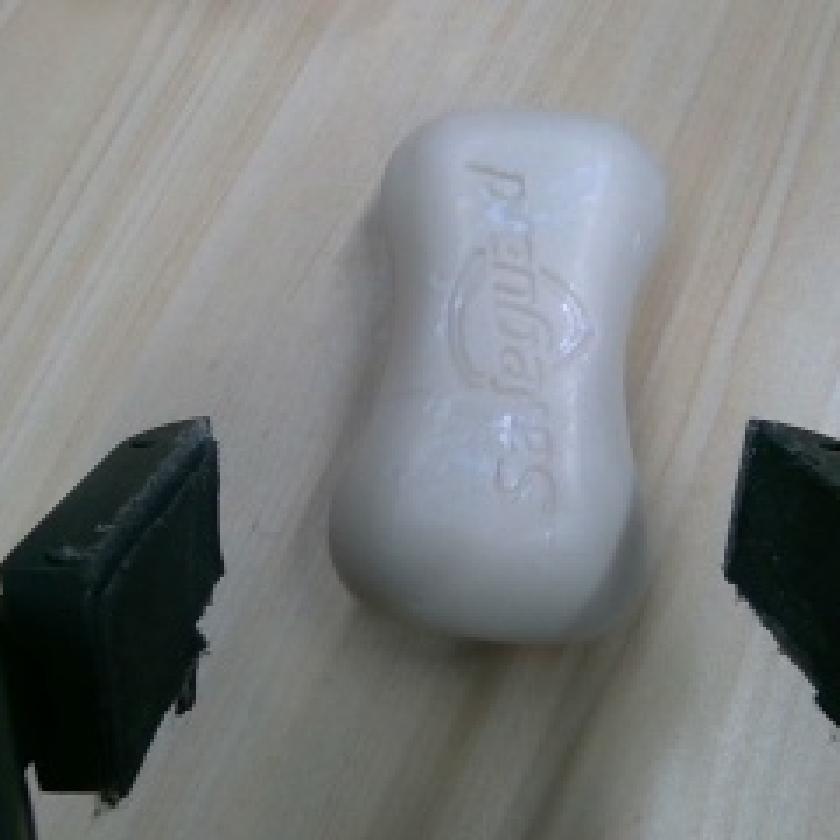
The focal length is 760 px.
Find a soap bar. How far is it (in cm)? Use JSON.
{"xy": [484, 533], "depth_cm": 11.1}
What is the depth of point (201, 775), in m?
0.136
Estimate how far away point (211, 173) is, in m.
0.166
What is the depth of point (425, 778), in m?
0.133
